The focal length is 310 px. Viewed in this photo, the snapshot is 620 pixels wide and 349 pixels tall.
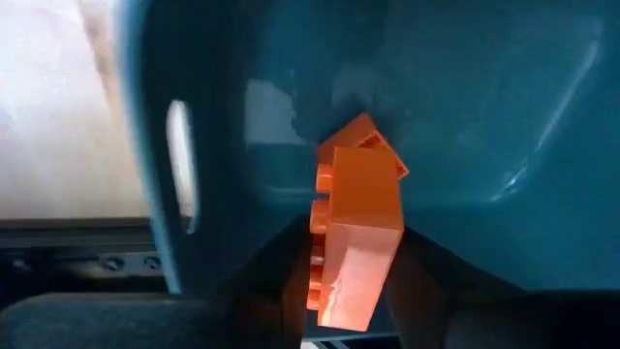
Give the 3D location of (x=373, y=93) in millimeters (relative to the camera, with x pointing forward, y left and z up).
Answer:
(155, -30, 42)

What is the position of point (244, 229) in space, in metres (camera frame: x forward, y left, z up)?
(0.169, 0.037, -0.027)

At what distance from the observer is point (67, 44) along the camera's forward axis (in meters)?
0.13

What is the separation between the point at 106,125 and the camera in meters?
0.15

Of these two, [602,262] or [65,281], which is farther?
[65,281]

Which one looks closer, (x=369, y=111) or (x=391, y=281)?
(x=391, y=281)

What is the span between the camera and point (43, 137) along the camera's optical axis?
155 mm

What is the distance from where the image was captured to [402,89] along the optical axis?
0.510 feet

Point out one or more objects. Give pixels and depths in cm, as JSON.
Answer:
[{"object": "orange block", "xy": [351, 233], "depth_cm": 8.2}]

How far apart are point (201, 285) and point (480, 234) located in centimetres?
15.3

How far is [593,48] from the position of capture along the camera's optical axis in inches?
5.88

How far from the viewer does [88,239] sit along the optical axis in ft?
0.61

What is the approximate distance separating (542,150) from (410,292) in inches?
5.99

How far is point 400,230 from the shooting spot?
0.08 meters

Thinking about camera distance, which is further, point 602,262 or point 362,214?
point 602,262

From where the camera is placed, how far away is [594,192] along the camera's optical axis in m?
0.15

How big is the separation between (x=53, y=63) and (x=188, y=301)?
15.4 cm

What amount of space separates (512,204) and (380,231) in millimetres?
149
